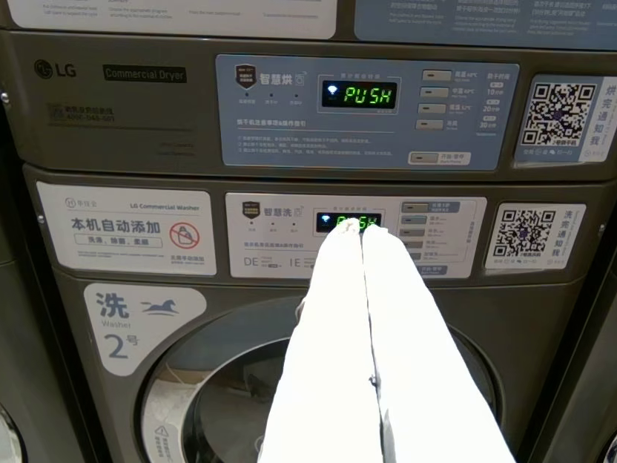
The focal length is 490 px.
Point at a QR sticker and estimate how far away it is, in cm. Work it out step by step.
Pixel: (561, 101)
Opposite edges: (558, 145), (560, 83)
Apparent span = √((560 - 558)² + (145 - 83)²) = 62 px
Real span ≈ 6.0 cm
Depth = focal length · real span / apparent span = 490 · 6.0 / 62 = 47.4 cm
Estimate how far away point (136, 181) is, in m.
0.495
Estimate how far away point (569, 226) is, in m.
0.547
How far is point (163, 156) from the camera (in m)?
0.479
